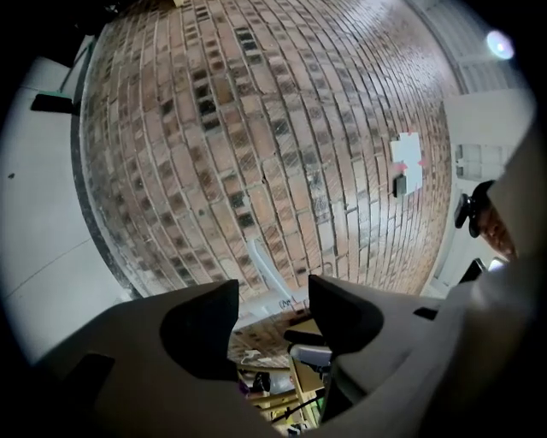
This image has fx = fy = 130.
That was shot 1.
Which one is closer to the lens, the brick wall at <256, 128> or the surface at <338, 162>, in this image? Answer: The brick wall at <256, 128>
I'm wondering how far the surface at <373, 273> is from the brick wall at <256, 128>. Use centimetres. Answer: 84.4 centimetres
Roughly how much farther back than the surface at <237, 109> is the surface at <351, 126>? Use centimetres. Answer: 5.5 centimetres
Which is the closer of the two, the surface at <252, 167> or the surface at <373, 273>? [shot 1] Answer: The surface at <252, 167>
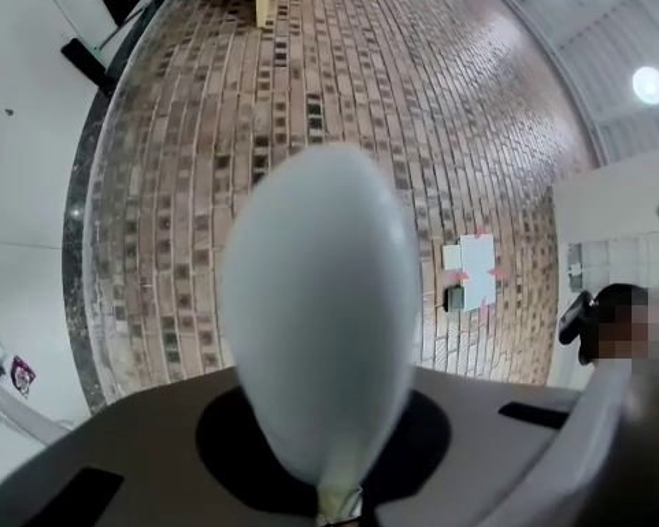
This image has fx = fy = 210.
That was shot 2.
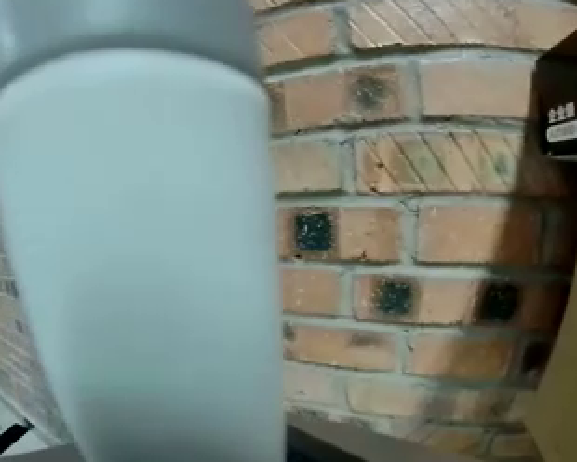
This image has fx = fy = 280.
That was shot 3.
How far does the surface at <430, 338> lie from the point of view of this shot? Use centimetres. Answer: 24.4 centimetres
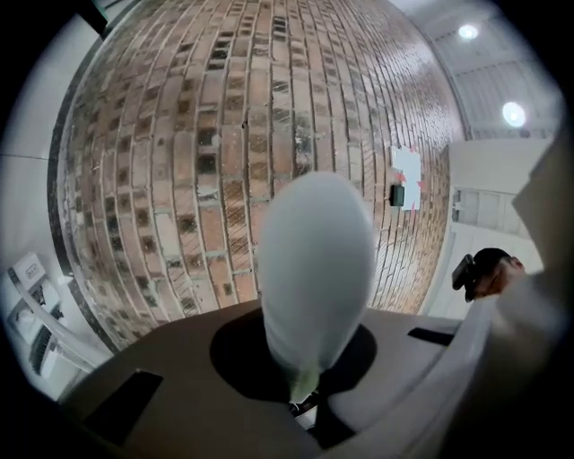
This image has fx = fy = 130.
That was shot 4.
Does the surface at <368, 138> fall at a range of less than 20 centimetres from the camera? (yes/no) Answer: No
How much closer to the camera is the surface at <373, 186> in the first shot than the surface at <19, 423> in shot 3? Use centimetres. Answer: 31.4 centimetres
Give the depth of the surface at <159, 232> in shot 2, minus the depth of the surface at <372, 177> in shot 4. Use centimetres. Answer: 8.3 centimetres
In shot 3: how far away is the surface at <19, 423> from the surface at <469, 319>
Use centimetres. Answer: 165.7 centimetres
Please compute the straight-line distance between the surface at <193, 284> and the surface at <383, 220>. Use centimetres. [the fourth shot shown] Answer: 66.8 centimetres
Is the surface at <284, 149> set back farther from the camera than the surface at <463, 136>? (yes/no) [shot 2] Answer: No
